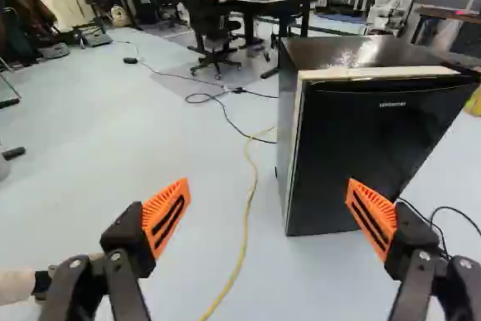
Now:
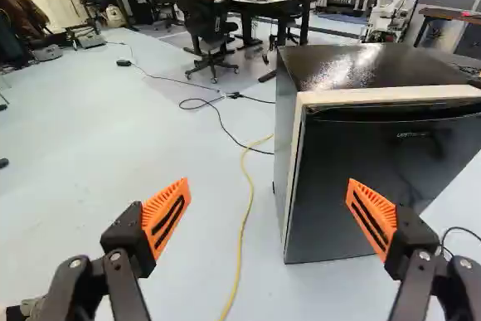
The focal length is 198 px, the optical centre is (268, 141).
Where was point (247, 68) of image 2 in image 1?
[250, 65]
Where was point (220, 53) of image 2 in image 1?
[223, 51]
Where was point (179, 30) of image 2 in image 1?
[183, 29]
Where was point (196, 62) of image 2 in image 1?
[200, 60]
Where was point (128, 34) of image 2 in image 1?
[134, 33]
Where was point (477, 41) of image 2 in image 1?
[471, 39]
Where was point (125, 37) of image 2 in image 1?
[130, 36]
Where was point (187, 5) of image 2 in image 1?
[193, 4]
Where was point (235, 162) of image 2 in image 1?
[239, 150]
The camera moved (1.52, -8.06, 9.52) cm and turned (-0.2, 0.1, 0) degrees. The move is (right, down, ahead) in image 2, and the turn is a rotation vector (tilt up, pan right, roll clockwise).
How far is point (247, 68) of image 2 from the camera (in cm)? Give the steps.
Same point in image 1: (250, 65)
Lens distortion: small
Without the rotation = (250, 65) rotated by (0.2, -0.1, 0) degrees = (250, 64)
Parallax in y = 64 − 68 = -4 px, too small to triangulate
Depth by eye ≈ 260.8 cm
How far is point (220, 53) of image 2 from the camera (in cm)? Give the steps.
Same point in image 1: (223, 51)
Lens distortion: small
Without the rotation = (223, 51) rotated by (0.2, -0.1, 0) degrees = (223, 50)
Parallax in x = 223 − 220 = 3 px, too small to triangulate
Depth by eye ≈ 283.9 cm
